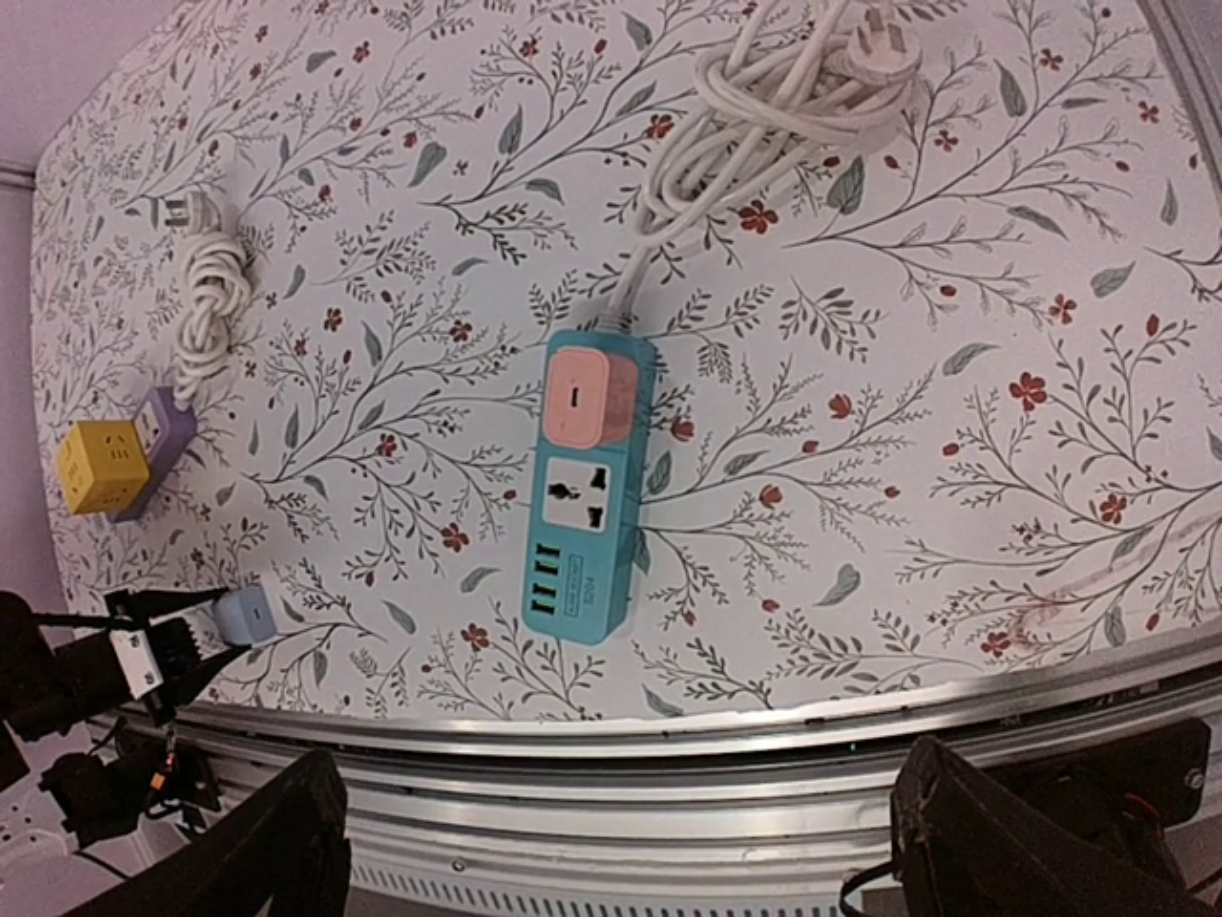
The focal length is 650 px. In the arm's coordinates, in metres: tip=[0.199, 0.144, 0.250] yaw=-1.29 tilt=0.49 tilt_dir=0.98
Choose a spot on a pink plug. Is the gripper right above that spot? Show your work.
Pink plug: pixel (592, 383)
Where the gripper would land: (775, 528)
Error right in the image ≈ -0.068 m
Error up in the image ≈ 0.073 m
Image right, in the arm's axes = (cos(yaw), sin(yaw)) = (cos(-1.29), sin(-1.29)) = (0.277, -0.961)
Image up, in the arm's axes = (-sin(yaw), cos(yaw)) = (0.961, 0.277)
Move = error right × image right + error up × image up = -0.068 × (0.277, -0.961) + 0.073 × (0.961, 0.277) = (0.051, 0.086) m
New position = tip + move = (0.199, 0.144) + (0.051, 0.086) = (0.250, 0.230) m
Distance to move = √(0.051² + 0.086²) = 0.100 m
Lined up (within 0.02 m)? 0.100 ≥ 0.02, so no
